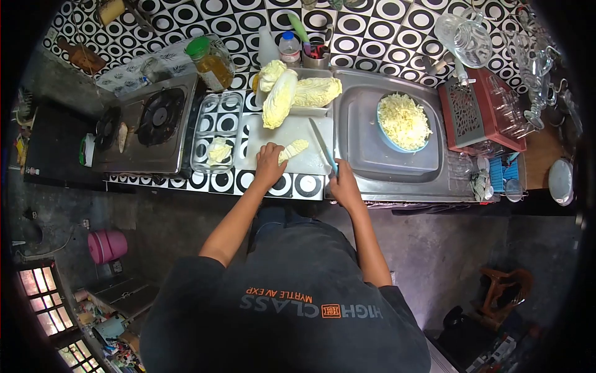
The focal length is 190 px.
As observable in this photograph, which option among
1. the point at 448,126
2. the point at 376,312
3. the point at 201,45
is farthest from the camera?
the point at 448,126

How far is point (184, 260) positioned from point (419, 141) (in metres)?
0.693

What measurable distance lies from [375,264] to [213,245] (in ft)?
1.221

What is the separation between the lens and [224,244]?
382 mm

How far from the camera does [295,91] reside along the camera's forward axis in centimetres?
52.5

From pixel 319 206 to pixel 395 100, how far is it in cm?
107.2

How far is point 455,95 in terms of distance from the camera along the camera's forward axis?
20.15 inches

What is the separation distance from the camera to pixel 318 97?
1.656 ft

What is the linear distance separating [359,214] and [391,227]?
118.0cm

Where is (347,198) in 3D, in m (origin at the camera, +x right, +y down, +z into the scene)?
(0.127, 0.043, 0.467)

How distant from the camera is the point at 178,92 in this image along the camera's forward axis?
1.765 ft

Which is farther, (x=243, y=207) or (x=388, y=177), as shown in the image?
(x=388, y=177)

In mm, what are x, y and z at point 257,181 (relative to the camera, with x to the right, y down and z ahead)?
(-108, 3, 525)

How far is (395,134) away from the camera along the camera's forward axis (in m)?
0.500

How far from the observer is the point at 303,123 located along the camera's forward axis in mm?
628

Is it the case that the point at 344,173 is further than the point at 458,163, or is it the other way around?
the point at 458,163

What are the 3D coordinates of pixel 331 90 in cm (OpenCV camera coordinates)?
(9.8, -25.1, 48.7)

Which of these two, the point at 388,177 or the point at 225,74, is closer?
the point at 225,74

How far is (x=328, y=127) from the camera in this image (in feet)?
2.039

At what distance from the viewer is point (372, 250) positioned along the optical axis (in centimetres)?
41.9

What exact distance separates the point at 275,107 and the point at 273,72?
12.0 cm

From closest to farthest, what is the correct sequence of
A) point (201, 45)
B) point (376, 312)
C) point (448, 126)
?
point (376, 312) → point (201, 45) → point (448, 126)

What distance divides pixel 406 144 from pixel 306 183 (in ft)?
1.136
